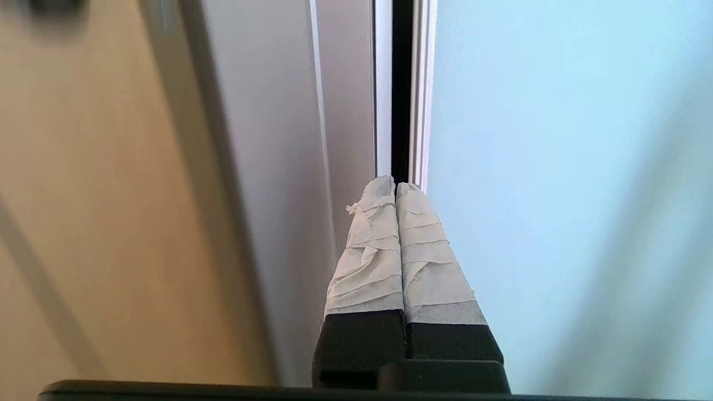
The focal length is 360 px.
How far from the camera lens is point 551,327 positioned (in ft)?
1.637

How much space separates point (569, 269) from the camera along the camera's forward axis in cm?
44.8

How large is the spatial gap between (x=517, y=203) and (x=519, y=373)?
308mm

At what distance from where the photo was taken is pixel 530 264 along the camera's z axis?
0.451 metres

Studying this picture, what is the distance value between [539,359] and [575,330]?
7.4cm

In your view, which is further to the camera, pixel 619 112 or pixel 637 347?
pixel 637 347

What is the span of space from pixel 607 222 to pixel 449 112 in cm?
22.5

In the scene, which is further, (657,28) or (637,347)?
(637,347)

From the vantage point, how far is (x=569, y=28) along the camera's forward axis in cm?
31.6

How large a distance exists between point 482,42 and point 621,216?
0.254 metres

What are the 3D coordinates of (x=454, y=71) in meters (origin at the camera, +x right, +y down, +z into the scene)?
(0.093, -0.130, 0.347)

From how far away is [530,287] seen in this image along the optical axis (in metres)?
0.469

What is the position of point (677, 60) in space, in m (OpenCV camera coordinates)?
(0.284, -0.130, 0.319)

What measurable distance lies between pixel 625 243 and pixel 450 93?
10.90 inches

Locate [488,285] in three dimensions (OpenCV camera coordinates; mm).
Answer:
(172, 105, 476)

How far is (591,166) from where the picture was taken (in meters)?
0.379

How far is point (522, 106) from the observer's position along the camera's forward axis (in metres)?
0.356

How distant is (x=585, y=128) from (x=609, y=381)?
41.6 cm

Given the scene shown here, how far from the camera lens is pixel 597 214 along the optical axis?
0.405m

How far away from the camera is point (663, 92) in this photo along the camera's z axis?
1.093 feet
